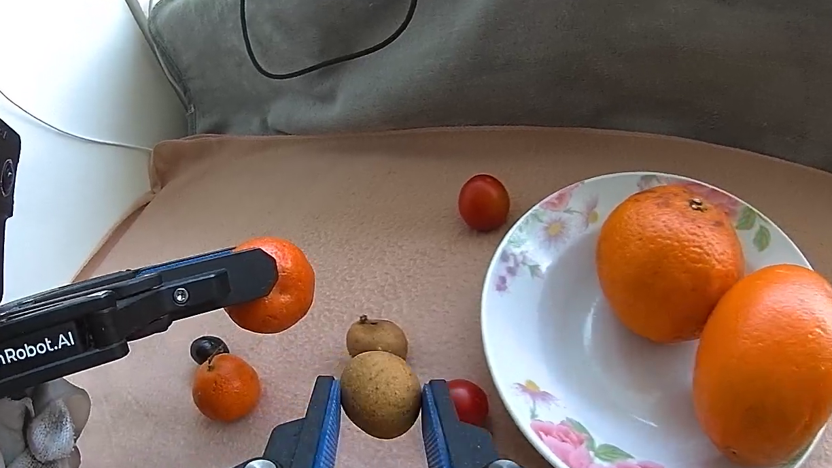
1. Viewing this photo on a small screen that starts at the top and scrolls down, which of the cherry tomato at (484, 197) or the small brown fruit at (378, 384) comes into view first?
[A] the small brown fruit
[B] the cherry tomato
[B]
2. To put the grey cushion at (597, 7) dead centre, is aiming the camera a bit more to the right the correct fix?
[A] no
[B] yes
[B]
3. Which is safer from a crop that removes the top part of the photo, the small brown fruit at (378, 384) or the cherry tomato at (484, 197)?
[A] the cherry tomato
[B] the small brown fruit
[B]
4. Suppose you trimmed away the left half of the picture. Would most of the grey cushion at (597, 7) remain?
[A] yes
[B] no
[A]
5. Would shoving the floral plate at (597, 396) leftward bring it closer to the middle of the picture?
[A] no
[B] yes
[B]
